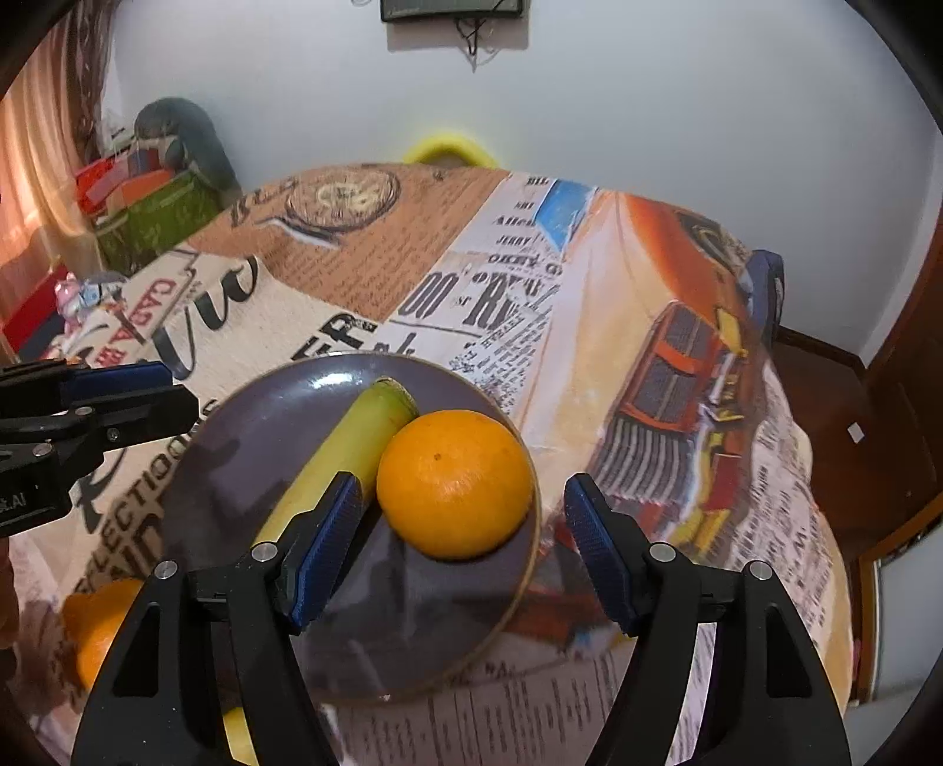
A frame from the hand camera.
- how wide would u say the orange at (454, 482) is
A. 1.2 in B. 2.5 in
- B.
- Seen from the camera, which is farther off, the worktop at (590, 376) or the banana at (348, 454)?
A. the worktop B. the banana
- A.
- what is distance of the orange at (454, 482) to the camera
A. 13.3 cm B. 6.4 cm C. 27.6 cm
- A.
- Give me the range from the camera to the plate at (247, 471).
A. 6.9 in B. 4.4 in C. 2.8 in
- A.
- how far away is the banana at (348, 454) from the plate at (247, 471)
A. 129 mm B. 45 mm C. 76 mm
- C.
